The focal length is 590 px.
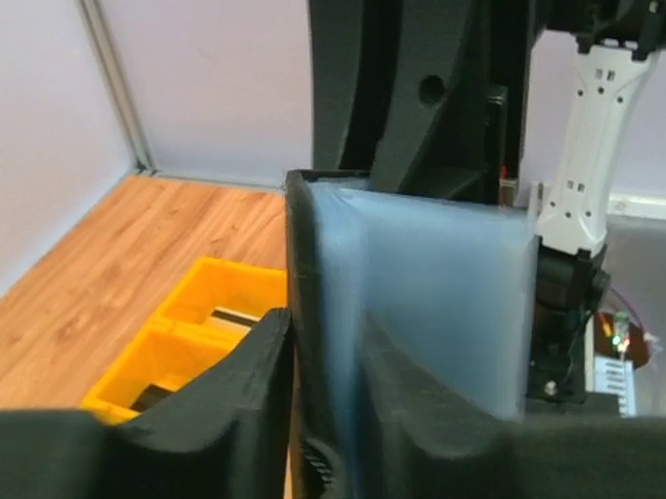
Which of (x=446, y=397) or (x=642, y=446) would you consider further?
(x=446, y=397)

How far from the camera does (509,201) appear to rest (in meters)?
0.21

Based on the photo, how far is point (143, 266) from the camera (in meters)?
0.88

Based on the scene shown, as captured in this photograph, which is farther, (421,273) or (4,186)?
(4,186)

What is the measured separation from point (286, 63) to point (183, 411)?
0.91 metres

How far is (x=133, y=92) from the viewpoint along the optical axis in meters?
1.06

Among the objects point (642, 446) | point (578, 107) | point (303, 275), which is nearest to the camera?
point (642, 446)

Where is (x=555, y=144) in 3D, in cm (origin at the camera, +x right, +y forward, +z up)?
(33.2, 88.0, 15.7)

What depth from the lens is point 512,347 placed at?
0.475ft

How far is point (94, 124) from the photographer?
1.02 meters

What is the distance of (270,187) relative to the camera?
3.396 ft

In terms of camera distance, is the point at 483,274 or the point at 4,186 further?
the point at 4,186

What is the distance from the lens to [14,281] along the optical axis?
2.892 ft

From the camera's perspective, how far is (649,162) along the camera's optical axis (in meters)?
0.85

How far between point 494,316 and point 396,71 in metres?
0.08

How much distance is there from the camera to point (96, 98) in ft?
3.34

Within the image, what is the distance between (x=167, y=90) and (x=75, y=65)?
15.6 centimetres

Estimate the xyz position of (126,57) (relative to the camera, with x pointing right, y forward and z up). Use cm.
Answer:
(-36.3, 101.4, 33.7)

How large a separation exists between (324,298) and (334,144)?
0.245 feet

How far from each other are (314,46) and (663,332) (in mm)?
658

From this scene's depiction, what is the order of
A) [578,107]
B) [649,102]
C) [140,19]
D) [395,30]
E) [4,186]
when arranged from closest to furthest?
[395,30], [578,107], [649,102], [4,186], [140,19]

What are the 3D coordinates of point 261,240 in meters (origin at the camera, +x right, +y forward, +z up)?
(-0.110, 0.895, 0.014)
